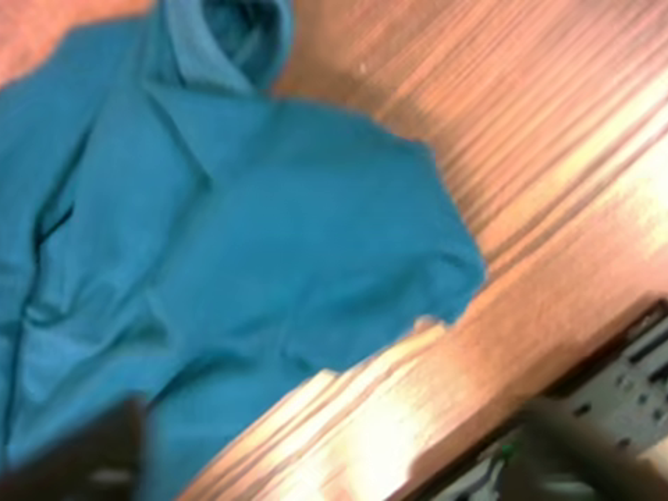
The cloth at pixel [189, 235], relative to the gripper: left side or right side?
Left
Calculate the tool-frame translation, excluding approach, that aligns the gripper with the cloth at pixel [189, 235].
Left by 0.108 meters / down by 0.051 meters
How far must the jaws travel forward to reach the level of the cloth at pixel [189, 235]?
Around 0.217 meters
